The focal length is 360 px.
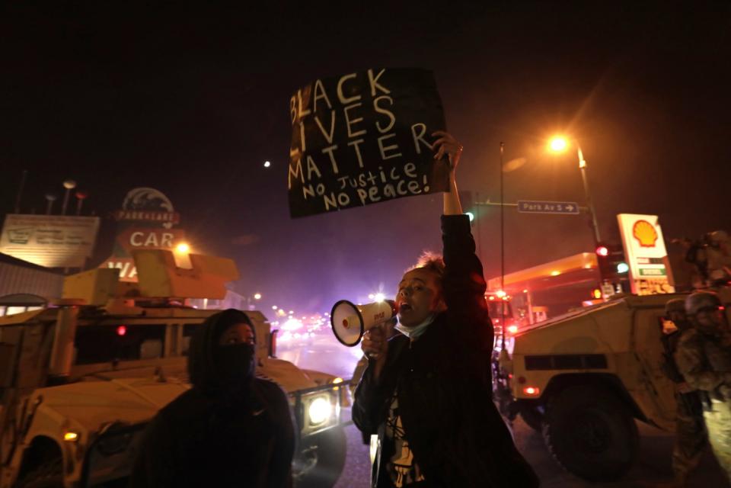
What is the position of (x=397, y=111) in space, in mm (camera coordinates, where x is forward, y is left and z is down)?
(2805, -253, -1032)

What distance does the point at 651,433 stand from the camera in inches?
255

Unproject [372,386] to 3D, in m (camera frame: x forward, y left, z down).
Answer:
(1.78, -0.04, 0.70)

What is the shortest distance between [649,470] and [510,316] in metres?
9.66

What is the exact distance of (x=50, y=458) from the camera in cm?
310

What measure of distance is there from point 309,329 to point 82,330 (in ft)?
198

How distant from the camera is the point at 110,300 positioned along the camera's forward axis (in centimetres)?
446

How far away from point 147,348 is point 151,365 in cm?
24

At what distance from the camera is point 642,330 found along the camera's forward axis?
193 inches

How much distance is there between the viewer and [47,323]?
3.71 metres

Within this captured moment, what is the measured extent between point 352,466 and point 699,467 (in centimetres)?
478

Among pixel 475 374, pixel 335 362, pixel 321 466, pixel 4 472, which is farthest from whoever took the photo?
pixel 335 362

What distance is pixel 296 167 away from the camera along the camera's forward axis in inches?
126

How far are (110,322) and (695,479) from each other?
24.2 feet

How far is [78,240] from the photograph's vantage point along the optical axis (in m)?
21.5

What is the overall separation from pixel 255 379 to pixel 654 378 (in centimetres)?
526

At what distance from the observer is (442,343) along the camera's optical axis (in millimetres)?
1733

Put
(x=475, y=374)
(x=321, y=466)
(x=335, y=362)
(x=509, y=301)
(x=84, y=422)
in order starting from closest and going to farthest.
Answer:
(x=475, y=374) < (x=84, y=422) < (x=321, y=466) < (x=509, y=301) < (x=335, y=362)

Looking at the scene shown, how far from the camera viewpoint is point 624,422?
15.5 ft

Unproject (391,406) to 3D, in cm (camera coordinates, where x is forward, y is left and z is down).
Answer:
(180, -13, 81)

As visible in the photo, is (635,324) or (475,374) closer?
(475,374)

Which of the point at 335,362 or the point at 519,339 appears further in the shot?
the point at 335,362
